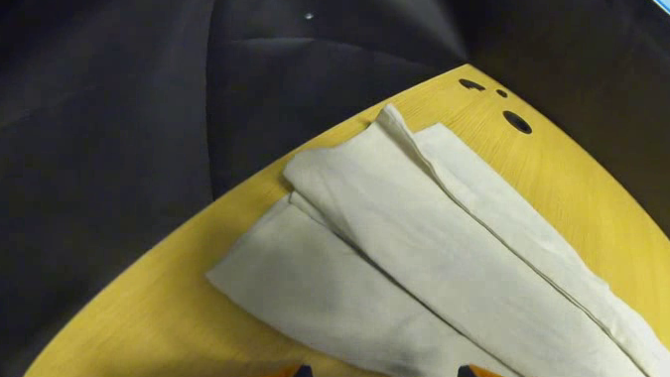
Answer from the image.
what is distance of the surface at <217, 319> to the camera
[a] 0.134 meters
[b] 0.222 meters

a

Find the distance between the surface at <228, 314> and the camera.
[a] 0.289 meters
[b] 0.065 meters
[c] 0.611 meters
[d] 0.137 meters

d

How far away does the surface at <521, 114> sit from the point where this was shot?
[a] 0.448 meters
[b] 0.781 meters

a

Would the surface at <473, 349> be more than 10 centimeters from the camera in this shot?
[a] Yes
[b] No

a

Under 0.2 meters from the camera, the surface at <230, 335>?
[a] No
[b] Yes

b

